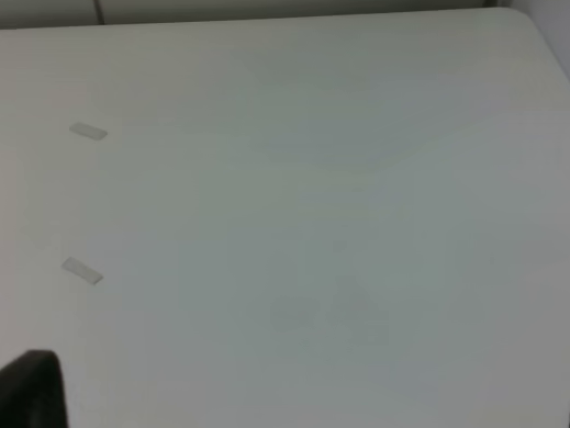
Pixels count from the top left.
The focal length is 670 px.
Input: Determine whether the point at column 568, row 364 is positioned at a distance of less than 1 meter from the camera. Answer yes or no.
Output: yes
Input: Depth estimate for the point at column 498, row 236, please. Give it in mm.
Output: ~500 millimeters
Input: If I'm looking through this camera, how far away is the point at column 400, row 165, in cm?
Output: ~55.4 centimeters
